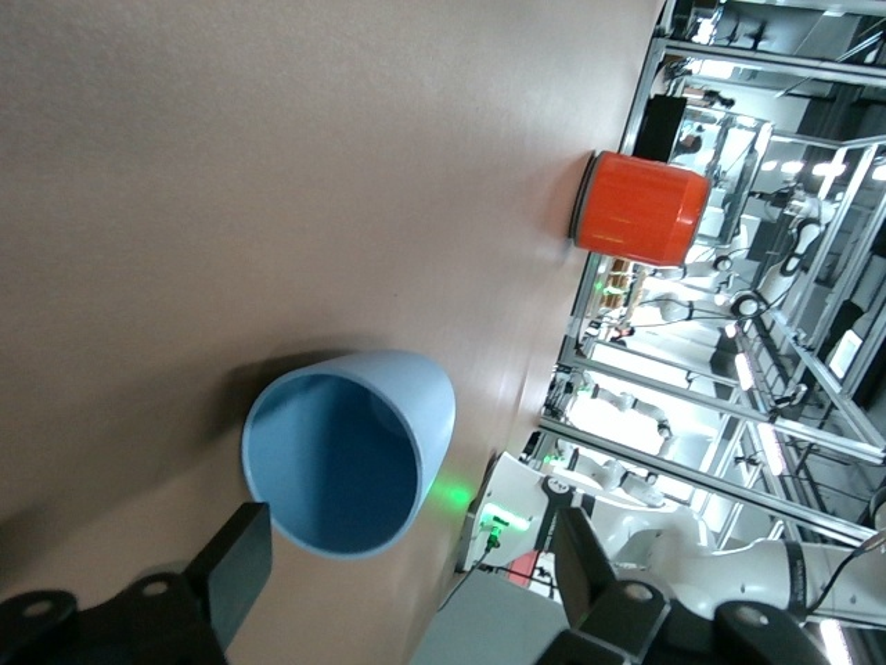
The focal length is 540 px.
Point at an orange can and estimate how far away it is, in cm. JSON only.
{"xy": [638, 211], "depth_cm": 90.2}
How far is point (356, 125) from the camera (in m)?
0.227
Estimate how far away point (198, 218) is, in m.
0.162
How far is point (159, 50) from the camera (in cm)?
13.4
